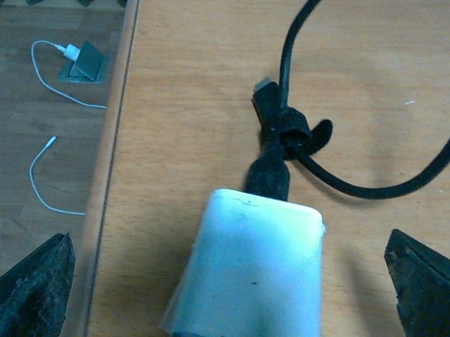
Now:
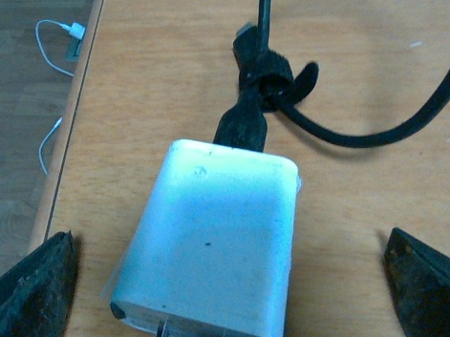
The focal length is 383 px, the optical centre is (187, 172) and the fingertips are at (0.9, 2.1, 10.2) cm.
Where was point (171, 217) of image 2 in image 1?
[220, 258]
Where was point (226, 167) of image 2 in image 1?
[264, 215]
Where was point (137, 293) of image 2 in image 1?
[197, 325]
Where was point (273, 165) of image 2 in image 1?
[303, 214]
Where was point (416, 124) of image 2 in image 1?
[420, 181]
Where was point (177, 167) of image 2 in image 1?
[221, 213]
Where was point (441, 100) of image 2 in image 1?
[443, 161]
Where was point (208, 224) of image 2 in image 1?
[253, 266]
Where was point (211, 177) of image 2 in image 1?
[252, 223]
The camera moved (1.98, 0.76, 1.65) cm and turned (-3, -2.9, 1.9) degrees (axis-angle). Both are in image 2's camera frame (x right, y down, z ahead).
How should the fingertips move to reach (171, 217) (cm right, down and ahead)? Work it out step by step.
In image 1: (220, 258)
Lens distortion: small
Without the rotation = (220, 258) rotated by (3, 2.9, -1.9) degrees = (242, 236)
Shift in x = 242 - 171 = 71 px
Pixels from centre = 242 - 187 = 55 px
Depth = (focal length · move right - pixels from centre · move ahead) / shift = (383 · 1.98 - 55 · 1.65) / 71 = (758.34 - 90.75) / 71 = 667.59 / 71 = 9.4 cm
Right of the camera = (x - centre x) · depth / focal length = (171 - 187) · 9.4 / 383 = -0.4 cm
Down from the camera = (y - centre y) · depth / focal length = (217 - 172) · 9.4 / 383 = 1.1 cm
From the fingertips = (right, down, depth) - fingertips = (-0.4, 1.1, 9.4) - (0.9, 2.1, 10.2) = (-1.3, -1.0, -0.8) cm
Would the fingertips close on that exact spot? maybe
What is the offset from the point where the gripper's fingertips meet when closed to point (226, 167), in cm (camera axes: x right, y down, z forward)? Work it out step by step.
In image 1: (264, 215)
Lens distortion: small
Without the rotation = (264, 215) rotated by (3, 2.9, -1.9) degrees = (285, 192)
Shift in x = 285 - 226 = 59 px
Pixels from centre = 285 - 187 = 98 px
Depth = (focal length · move right - pixels from centre · move ahead) / shift = (383 · 1.98 - 98 · 1.65) / 59 = (758.34 - 161.7) / 59 = 596.64 / 59 = 10.1 cm
Right of the camera = (x - centre x) · depth / focal length = (226 - 187) · 10.1 / 383 = 1.0 cm
Down from the camera = (y - centre y) · depth / focal length = (167 - 172) · 10.1 / 383 = -0.1 cm
From the fingertips = (right, down, depth) - fingertips = (1.0, -0.1, 10.1) - (0.9, 2.1, 10.2) = (0.1, -2.2, -0.1) cm
Would the fingertips close on that exact spot? no
